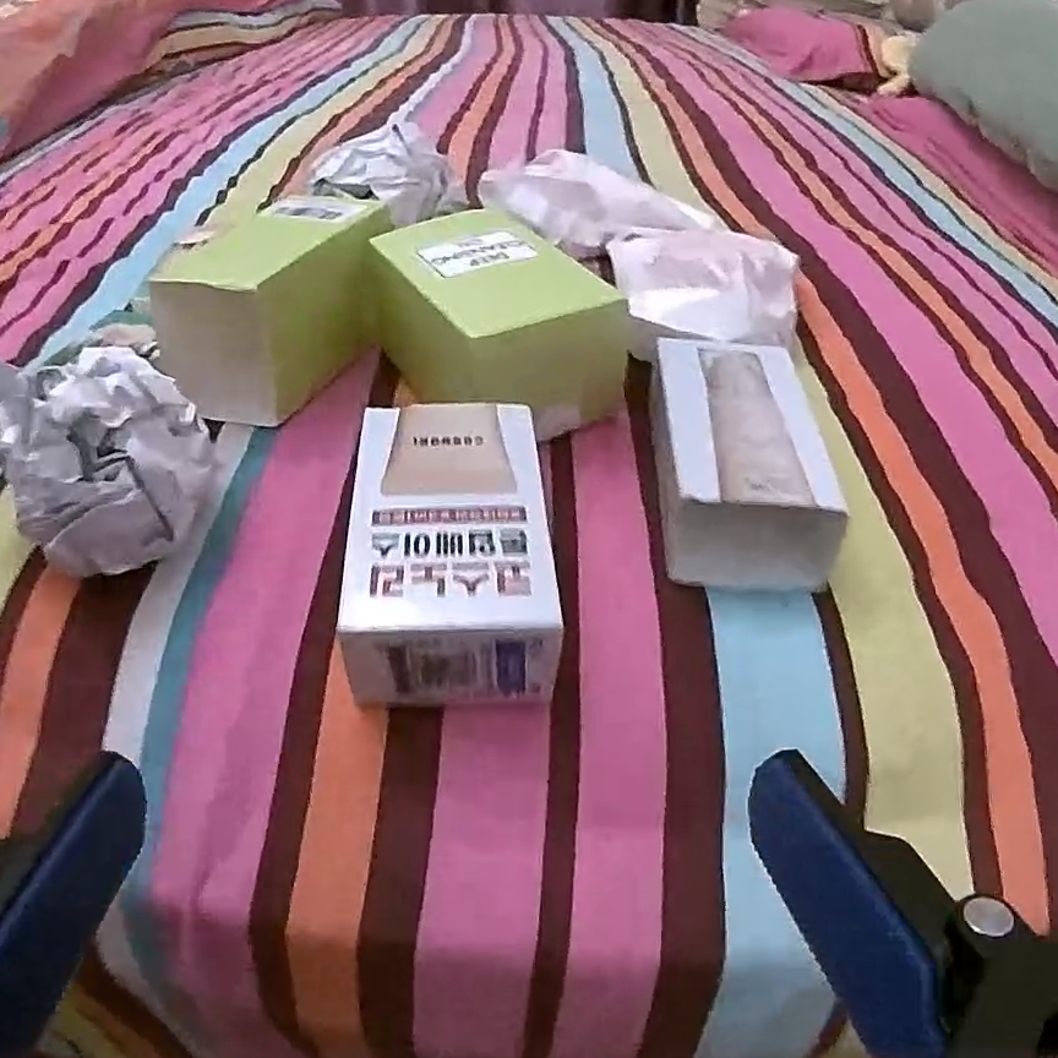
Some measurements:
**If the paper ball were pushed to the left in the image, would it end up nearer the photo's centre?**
no

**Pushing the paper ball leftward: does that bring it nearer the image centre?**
no

